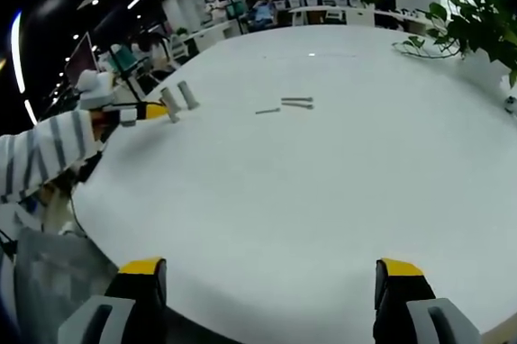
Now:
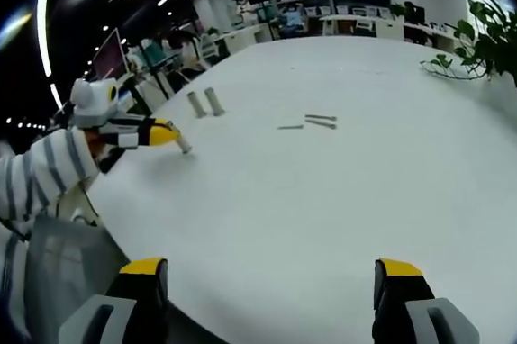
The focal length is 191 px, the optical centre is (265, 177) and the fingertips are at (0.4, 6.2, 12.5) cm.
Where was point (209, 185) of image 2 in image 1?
[192, 175]
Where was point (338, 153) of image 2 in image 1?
[318, 132]
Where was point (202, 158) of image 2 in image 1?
[182, 150]
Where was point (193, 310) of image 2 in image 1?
[190, 311]
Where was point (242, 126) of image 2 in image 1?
[219, 115]
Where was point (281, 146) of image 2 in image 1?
[260, 130]
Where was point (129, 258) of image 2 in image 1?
[116, 265]
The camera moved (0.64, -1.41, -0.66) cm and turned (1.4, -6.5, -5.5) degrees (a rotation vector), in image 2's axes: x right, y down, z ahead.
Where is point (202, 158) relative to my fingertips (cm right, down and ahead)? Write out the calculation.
Same point in image 1: (182, 150)
Lens distortion: small
Without the rotation = (182, 150) rotated by (-1.4, 6.5, 5.5) degrees = (209, 149)
Disparity in y = 149 - 158 = -9 px, too small to triangulate
Estimated depth ≈ 30.6 cm
Right of the camera ≈ -10.5 cm
Down from the camera ≈ -3.3 cm
From the fingertips = (right, down, depth) - fingertips = (-10.5, -3.3, 30.6) - (0.4, 6.2, 12.5) = (-10.9, -9.5, 18.1) cm
If I closed now, would that point be between the fingertips? no
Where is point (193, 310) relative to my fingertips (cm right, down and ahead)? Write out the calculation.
Same point in image 1: (190, 311)
Lens distortion: too large to triangulate
Estimated depth ≈ 15.0 cm
Right of the camera ≈ -7.3 cm
Down from the camera ≈ 13.5 cm
From the fingertips = (right, down, depth) - fingertips = (-7.3, 13.5, 15.0) - (0.4, 6.2, 12.5) = (-7.7, 7.3, 2.5) cm
If I closed now, would that point be between the fingertips? no
